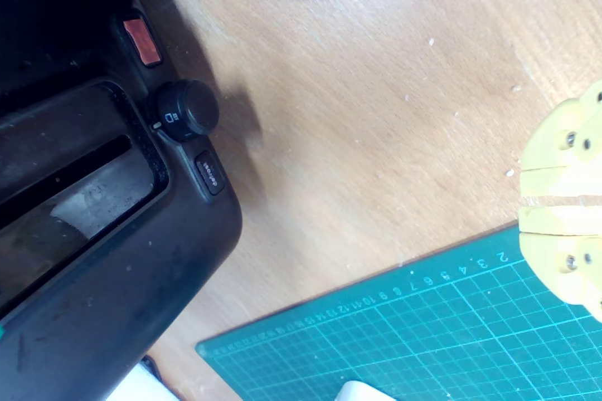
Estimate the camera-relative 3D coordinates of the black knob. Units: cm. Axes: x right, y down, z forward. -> (-6.1, -5.9, 25.1)
